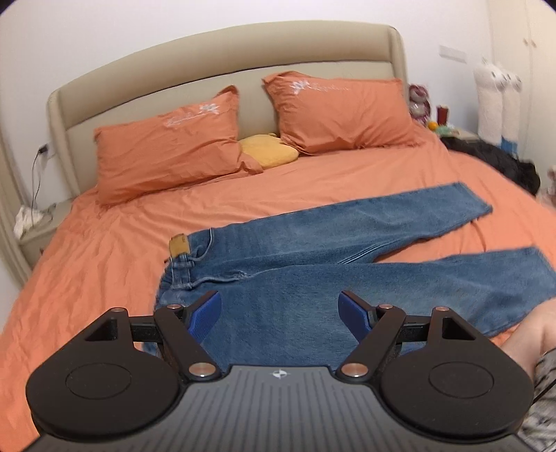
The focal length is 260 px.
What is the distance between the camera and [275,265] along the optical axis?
1.713ft

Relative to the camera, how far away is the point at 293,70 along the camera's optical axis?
1071 millimetres

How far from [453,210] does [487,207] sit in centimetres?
14.9

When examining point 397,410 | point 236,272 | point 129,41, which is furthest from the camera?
point 129,41

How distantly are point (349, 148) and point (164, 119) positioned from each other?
2.512 feet

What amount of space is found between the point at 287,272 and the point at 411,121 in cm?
105.0

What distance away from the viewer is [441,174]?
2.609ft

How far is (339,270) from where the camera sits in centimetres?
47.9

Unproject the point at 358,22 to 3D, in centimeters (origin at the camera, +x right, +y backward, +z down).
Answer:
(41.0, -100.8, -112.1)

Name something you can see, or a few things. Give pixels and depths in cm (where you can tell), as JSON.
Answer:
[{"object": "yellow cushion", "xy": [269, 151], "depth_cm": 96.3}, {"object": "bed", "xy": [104, 250], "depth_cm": 61.5}, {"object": "bare knee", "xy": [532, 334]}, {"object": "headboard", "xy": [222, 52], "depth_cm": 95.7}]

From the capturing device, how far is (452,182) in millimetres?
749

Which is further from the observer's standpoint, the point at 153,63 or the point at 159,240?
the point at 153,63

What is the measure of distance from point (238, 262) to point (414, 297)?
1.188ft

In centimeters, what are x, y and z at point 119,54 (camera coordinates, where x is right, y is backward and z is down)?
(-80.8, -86.1, -87.4)

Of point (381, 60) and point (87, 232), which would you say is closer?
point (87, 232)

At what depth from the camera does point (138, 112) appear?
975mm

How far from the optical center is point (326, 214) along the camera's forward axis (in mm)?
652

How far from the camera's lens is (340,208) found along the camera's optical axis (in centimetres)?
66.6
